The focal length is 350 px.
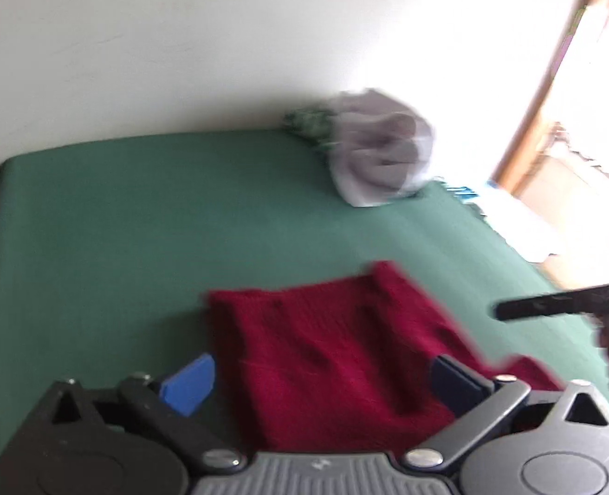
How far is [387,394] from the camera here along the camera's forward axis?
0.253m

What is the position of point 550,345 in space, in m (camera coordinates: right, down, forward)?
(0.335, 0.128, 0.379)

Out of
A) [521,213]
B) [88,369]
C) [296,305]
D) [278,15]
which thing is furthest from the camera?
[521,213]

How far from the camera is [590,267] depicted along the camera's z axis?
154.8 centimetres

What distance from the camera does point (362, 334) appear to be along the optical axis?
0.980 ft

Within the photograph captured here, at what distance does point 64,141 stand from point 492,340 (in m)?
0.636

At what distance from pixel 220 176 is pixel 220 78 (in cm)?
19.3

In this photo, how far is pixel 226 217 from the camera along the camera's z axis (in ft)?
1.286

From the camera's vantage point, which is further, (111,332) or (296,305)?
(296,305)

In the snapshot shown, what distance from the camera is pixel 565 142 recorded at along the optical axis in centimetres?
138.4

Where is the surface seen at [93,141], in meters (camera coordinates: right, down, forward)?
(-0.323, -0.167, 0.449)

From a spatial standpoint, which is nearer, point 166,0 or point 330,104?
point 166,0

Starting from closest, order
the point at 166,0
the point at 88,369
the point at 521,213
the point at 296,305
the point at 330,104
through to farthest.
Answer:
the point at 88,369, the point at 296,305, the point at 166,0, the point at 330,104, the point at 521,213

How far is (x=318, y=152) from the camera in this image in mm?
607

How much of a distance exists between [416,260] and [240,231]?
22.2cm

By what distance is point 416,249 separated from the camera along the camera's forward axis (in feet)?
1.494

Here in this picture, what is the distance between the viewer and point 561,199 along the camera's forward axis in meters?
1.709

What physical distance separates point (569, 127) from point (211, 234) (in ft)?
5.864

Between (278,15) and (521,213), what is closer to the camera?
(278,15)

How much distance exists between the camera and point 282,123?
64.9cm

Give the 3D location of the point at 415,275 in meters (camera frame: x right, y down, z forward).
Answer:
(0.133, 0.033, 0.408)

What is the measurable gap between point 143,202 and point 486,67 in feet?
3.307

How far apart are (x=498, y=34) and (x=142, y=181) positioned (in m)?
1.027
